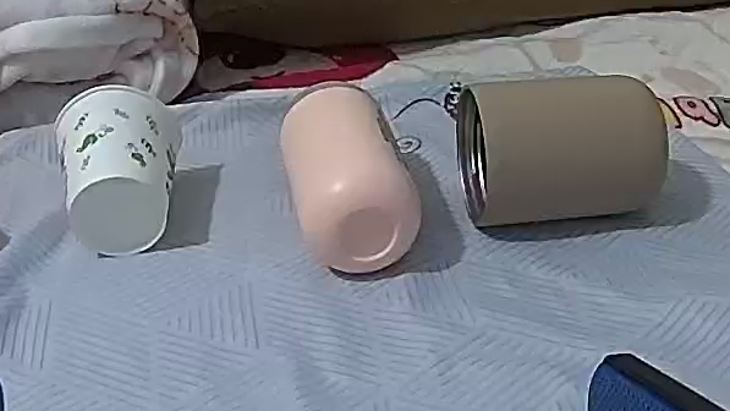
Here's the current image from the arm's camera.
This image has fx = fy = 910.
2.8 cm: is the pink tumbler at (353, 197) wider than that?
Yes.
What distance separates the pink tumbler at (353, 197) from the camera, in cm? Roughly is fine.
43 cm or so.
